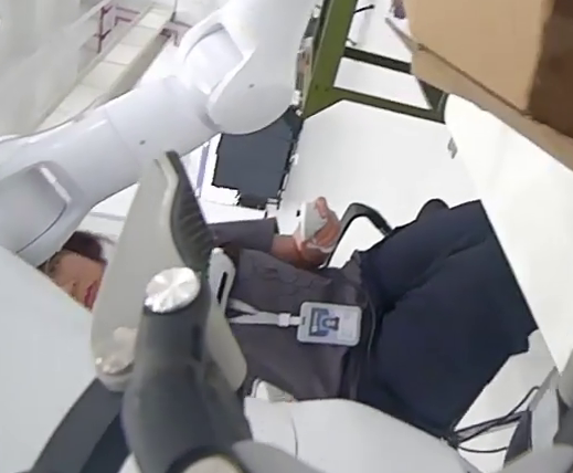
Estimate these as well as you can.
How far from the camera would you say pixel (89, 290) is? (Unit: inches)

41.1 inches

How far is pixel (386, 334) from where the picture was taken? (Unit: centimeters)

93.6 centimeters

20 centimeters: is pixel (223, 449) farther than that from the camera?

no

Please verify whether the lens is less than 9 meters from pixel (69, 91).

yes

